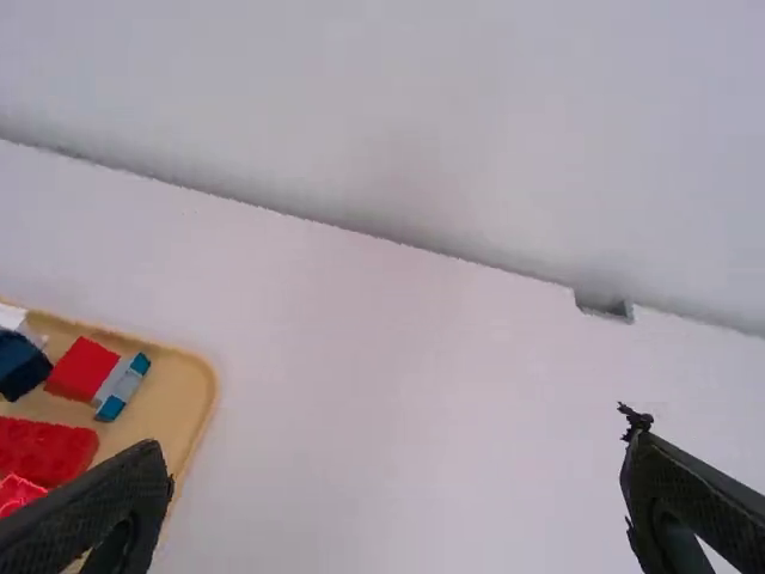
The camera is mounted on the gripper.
The gap from the gripper tips to the tan tray at column 179, row 389 is around 286 mm.
